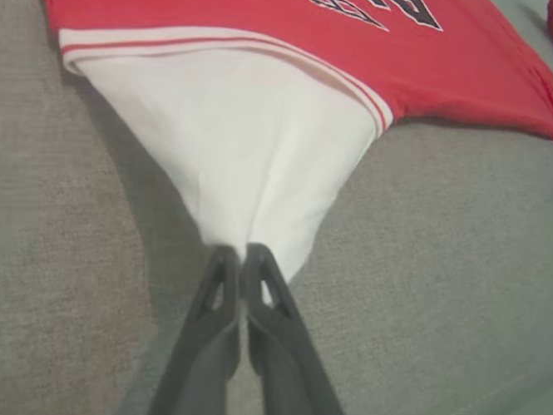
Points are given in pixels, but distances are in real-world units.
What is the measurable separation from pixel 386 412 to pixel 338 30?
0.207 metres

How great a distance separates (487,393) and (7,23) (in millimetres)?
268

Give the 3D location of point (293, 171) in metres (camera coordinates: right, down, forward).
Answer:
(0.006, -0.013, 0.156)

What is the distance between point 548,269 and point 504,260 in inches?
1.79

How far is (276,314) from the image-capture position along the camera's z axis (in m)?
0.081

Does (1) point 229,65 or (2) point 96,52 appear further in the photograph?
(1) point 229,65

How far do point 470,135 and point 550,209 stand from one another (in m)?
0.082

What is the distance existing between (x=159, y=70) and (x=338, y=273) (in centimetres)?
11.0

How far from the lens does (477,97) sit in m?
0.287

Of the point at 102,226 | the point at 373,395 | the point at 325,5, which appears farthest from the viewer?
the point at 325,5

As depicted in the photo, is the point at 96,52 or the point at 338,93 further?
the point at 338,93

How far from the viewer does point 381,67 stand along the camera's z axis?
24.7cm

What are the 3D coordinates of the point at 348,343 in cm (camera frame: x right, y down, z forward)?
(2.9, 5.6, 16.7)

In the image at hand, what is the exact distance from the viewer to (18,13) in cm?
15.2

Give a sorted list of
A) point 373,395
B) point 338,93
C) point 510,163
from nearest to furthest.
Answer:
point 373,395 → point 338,93 → point 510,163

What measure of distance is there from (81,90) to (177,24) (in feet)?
0.177

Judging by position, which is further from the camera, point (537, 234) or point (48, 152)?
point (537, 234)

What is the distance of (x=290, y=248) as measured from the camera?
0.452 ft

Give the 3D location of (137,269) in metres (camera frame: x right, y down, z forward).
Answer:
(-0.047, 0.021, 0.134)

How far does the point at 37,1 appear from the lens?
0.522ft

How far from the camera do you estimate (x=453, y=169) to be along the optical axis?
0.249 metres

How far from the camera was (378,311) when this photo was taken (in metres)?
0.181

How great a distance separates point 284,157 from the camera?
0.157m
